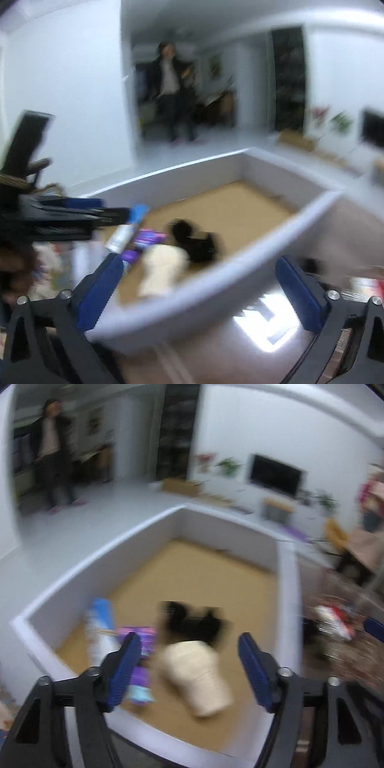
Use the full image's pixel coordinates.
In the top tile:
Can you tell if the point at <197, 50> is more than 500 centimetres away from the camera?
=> No.
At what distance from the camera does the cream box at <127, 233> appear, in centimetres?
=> About 32.5 centimetres.
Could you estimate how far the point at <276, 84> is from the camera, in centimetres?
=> About 289.1 centimetres.
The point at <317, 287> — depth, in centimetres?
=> About 6.5 centimetres.
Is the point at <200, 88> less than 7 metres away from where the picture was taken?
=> Yes.
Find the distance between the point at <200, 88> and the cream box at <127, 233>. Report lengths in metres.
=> About 4.193 metres.
